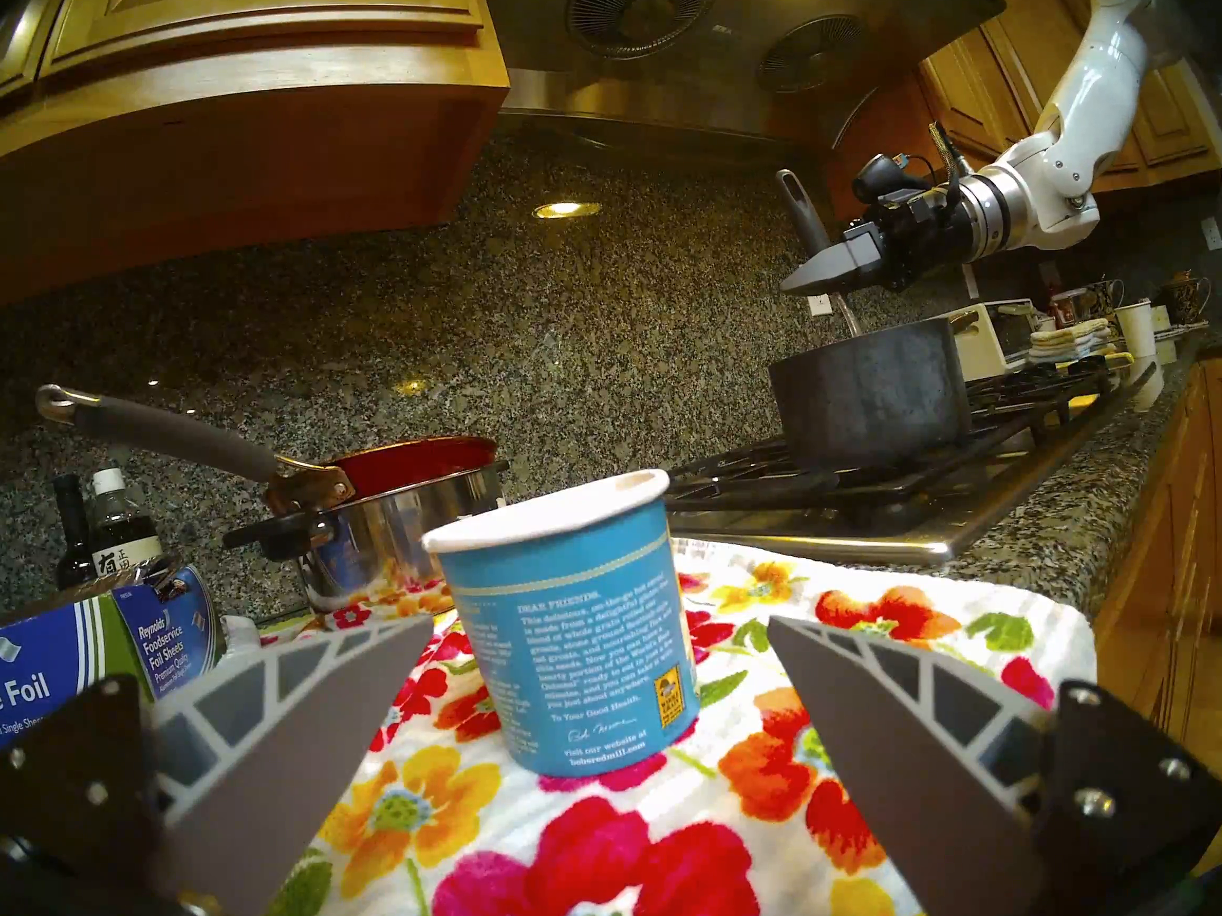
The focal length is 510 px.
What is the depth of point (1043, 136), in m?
0.358
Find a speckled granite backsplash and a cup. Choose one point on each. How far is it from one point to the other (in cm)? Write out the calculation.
Speckled granite backsplash: at (605, 342), depth ≈ 81.2 cm
Cup: at (563, 582), depth ≈ 14.2 cm
Offset in the image plane ≈ 25.5 cm
Depth offset = 81.2 - 14.2 = 67.0 cm
Straight-line distance = sqrt(offset in the image plane^2 + depth offset^2) = sqrt(25.5^2 + 67.0^2) = 71.7 cm
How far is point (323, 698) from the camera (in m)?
0.076
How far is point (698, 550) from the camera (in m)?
0.357
